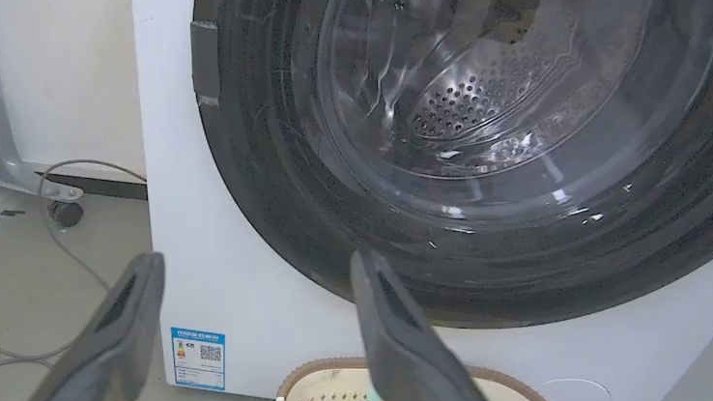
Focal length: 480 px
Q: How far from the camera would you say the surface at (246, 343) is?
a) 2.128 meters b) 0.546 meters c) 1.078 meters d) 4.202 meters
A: b
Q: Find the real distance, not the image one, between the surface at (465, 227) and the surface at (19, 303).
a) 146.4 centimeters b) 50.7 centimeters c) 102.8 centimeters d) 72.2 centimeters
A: d
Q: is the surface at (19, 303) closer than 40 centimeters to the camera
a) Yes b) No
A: b
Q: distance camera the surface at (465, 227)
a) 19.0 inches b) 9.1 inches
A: a
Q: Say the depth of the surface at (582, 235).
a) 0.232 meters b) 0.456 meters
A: b
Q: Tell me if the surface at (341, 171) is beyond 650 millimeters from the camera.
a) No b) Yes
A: a
